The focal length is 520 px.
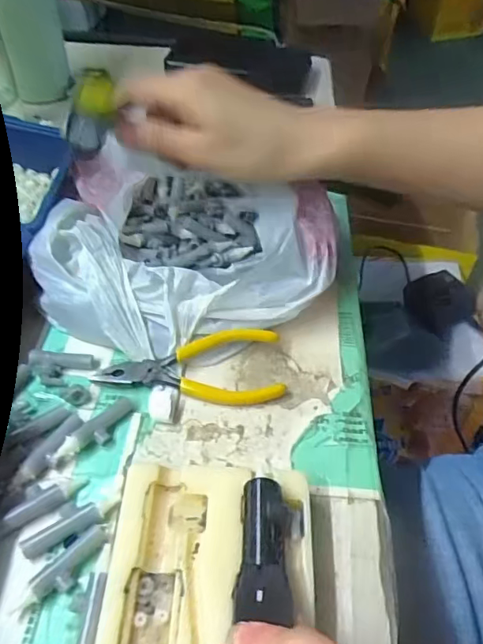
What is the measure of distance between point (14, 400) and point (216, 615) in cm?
16.7

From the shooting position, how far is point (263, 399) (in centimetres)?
30.5

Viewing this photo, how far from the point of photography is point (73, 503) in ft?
0.856

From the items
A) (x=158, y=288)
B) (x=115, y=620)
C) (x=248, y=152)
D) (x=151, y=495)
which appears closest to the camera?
(x=115, y=620)

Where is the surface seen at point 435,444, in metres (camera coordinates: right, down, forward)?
(0.283, 0.179, 0.757)

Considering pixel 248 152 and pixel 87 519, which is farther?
pixel 248 152

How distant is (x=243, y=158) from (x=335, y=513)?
0.659 ft

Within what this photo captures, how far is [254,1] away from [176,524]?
692 mm

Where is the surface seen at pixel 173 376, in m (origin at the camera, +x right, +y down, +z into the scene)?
(-0.041, 0.032, 0.310)

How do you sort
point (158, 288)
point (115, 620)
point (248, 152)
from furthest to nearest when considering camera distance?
point (158, 288)
point (248, 152)
point (115, 620)

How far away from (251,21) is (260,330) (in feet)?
1.862

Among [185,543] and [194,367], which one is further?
[194,367]

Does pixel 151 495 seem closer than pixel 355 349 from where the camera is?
Yes

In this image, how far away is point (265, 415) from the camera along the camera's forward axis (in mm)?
303

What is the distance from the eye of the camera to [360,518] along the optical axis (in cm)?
26.7

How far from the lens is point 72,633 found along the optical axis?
226 mm

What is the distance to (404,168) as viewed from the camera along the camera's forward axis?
318 mm

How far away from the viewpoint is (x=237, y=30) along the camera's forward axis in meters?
0.728

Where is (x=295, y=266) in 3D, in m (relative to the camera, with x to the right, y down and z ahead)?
(0.034, -0.035, 0.326)

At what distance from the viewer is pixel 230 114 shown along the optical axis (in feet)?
0.954

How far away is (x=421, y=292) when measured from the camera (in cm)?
73.0

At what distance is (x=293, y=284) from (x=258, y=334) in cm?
3.9

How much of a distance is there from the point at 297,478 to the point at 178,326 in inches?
4.68
